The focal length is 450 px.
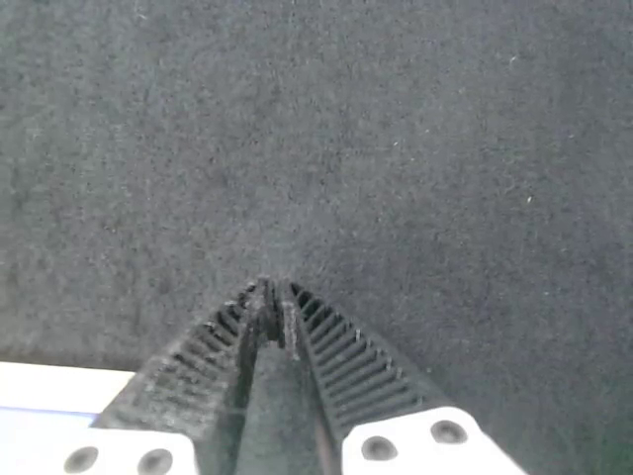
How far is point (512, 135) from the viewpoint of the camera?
15.3cm

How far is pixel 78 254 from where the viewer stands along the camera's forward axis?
0.148 meters

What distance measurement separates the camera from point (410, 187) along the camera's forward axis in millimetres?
151

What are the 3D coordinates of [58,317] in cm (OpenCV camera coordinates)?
(-8.2, 2.8, 14.7)

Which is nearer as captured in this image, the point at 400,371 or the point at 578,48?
the point at 400,371

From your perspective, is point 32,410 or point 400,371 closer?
point 400,371

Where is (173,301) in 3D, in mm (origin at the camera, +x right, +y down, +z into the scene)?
(-45, 23, 148)

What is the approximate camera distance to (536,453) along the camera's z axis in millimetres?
149

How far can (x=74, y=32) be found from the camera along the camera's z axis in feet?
0.492

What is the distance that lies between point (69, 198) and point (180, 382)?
3.51 inches

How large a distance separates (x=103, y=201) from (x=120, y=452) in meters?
0.096

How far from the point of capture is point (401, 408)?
0.084m

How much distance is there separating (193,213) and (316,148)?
46 millimetres

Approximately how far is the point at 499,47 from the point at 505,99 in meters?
0.018

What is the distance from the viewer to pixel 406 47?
0.153 metres

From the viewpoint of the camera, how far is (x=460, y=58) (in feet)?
0.503

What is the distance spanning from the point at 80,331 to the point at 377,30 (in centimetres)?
14.0

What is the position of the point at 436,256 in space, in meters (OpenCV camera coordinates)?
(0.042, 0.009, 0.150)

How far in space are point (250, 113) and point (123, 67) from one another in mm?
45

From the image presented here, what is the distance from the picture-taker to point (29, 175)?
0.148 m

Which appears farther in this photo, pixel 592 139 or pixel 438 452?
pixel 592 139
